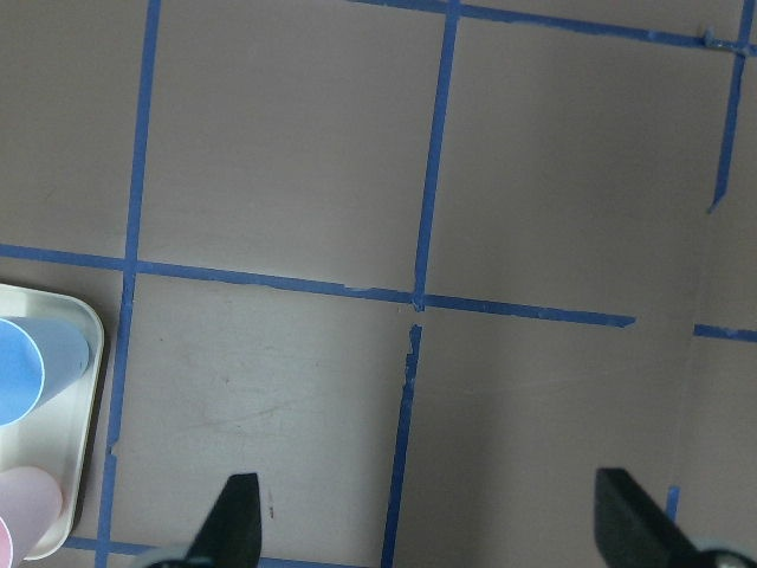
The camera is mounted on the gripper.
the cup at 43,352 approach depth from the gripper tips (cm)	21
